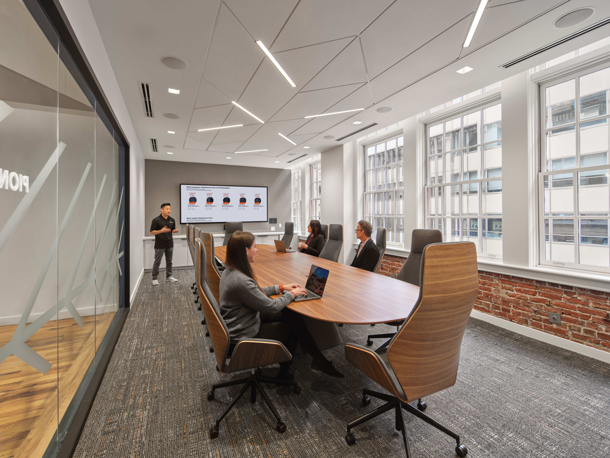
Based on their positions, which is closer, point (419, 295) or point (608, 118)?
point (419, 295)

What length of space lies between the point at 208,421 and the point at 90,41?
9.60 feet

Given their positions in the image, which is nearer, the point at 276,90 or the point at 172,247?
the point at 276,90

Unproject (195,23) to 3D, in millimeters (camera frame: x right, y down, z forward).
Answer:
(-930, -1740, 2332)

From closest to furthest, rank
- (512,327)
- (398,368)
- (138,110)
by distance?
(398,368) < (512,327) < (138,110)

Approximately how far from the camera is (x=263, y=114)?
436cm

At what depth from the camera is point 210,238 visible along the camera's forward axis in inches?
87.4

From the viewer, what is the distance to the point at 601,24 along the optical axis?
239 centimetres

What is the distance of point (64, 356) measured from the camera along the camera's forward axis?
1703 mm

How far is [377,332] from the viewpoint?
3.36 meters

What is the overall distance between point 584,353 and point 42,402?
4343 millimetres

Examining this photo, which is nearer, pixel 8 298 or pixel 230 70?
pixel 8 298

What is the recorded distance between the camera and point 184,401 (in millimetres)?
2049

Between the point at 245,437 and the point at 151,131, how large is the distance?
17.9 feet

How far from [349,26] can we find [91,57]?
210cm

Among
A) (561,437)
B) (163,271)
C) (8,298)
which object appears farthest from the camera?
(163,271)

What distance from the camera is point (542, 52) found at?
2809mm

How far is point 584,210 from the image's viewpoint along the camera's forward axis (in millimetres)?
2992

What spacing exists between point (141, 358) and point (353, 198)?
206 inches

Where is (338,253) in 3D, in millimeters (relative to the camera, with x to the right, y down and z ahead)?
(522, 384, 4332)

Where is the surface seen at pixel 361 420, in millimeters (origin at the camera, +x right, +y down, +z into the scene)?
(340, 1164, 1673)

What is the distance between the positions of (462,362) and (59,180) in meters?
3.44

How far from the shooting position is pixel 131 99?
12.6ft
